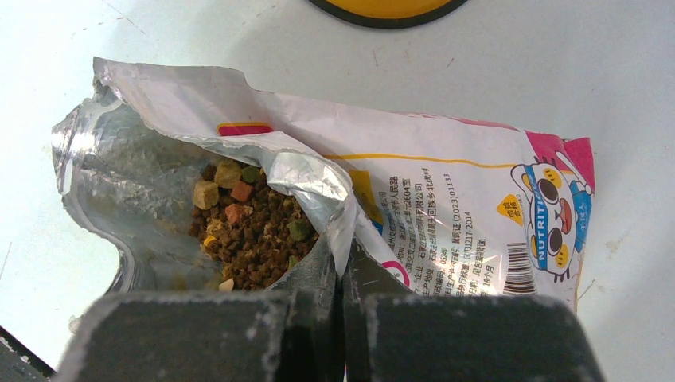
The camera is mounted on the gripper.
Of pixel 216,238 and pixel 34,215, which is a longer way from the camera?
pixel 34,215
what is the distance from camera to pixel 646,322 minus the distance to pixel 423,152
roughly 157 mm
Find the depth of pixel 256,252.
roughly 228 mm
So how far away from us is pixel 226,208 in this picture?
roughly 240 mm
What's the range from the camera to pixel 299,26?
roughly 309 mm
